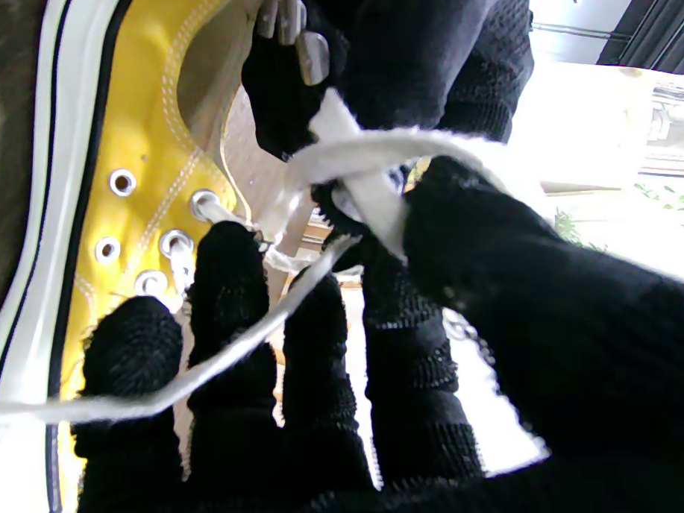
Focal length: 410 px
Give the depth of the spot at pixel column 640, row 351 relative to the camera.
Somewhere near 5.4 centimeters.

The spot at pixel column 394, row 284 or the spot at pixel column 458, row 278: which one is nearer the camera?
The spot at pixel column 458, row 278 is closest.

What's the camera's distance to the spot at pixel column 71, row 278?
About 12.9 centimeters from the camera.

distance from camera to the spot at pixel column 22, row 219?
13.9 centimeters or so.

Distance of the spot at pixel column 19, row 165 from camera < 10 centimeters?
No

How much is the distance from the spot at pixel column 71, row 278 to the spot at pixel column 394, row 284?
Close to 10.8 centimeters.

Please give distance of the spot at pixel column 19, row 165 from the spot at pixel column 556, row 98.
Approximately 74.9 centimeters.

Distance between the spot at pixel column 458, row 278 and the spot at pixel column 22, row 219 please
Approximately 15.6 centimeters.

